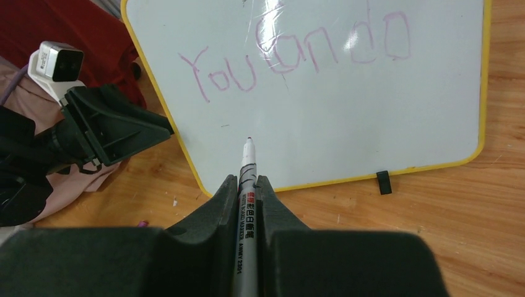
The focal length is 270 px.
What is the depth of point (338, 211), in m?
0.347
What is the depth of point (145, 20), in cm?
28.6
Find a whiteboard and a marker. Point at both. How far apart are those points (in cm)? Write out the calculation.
Whiteboard: at (343, 80), depth ≈ 27.9 cm
Marker: at (245, 269), depth ≈ 8.5 cm
Gap across the image ≈ 14.4 cm
Depth gap = 27.9 − 8.5 = 19.4 cm
Total distance = √(gap across the image² + depth gap²) = √(14.4² + 19.4²) = 24.2 cm
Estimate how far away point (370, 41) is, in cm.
25.8
